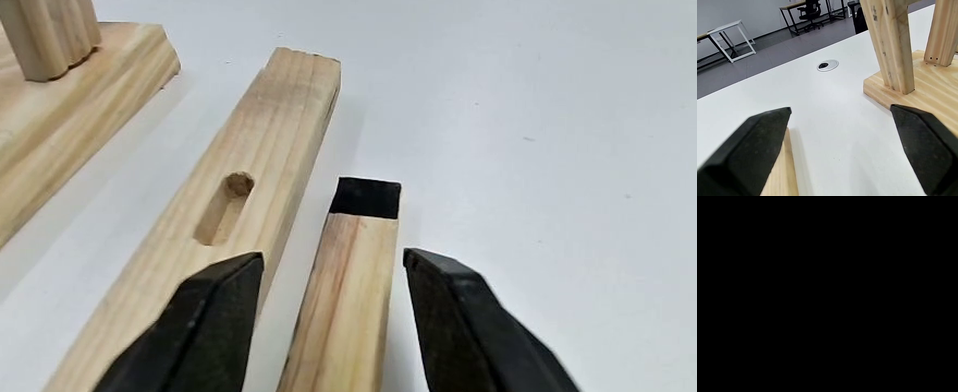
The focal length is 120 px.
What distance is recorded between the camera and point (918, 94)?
178 mm

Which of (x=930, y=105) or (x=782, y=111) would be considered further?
(x=930, y=105)

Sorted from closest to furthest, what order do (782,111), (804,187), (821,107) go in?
(782,111) → (804,187) → (821,107)

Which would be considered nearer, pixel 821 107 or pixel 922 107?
pixel 922 107

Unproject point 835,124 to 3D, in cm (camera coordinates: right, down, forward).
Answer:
(0.6, 3.3, 20.0)

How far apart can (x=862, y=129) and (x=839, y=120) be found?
4.1 cm

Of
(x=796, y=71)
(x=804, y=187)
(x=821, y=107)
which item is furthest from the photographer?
(x=796, y=71)

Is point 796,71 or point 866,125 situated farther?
point 796,71

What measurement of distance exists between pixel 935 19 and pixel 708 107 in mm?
516

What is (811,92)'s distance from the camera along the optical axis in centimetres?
28.0

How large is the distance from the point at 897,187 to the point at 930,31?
0.770 ft

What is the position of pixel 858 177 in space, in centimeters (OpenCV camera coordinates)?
(3.0, 8.3, 14.1)

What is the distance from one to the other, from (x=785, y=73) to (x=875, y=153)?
12.96 inches

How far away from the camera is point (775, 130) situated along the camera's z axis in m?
0.077

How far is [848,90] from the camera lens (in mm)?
256

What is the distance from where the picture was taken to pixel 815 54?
425 mm

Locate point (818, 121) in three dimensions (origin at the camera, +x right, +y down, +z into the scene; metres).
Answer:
(-0.023, 0.029, 0.213)

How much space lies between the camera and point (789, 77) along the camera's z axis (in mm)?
347

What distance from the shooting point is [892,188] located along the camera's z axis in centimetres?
12.7

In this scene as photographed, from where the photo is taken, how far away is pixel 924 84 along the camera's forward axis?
0.625 feet

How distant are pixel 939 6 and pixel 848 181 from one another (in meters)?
0.261

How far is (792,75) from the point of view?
1.162 feet

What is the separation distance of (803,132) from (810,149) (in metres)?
0.035
